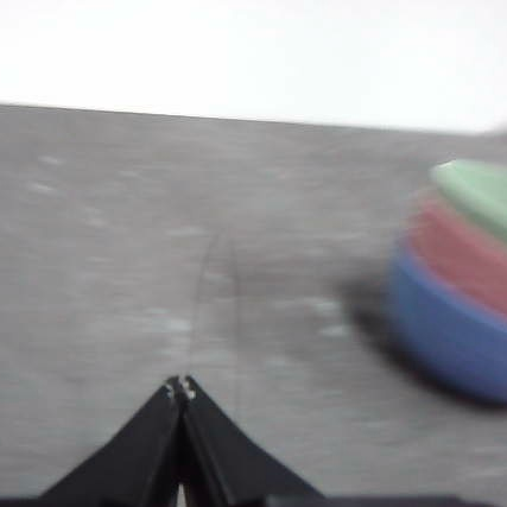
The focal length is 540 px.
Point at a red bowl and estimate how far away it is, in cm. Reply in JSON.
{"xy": [468, 258], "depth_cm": 29.1}
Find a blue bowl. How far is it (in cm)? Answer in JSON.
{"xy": [481, 353], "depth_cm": 29.5}
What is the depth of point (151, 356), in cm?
32.8
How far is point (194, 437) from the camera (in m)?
0.100
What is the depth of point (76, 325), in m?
0.342
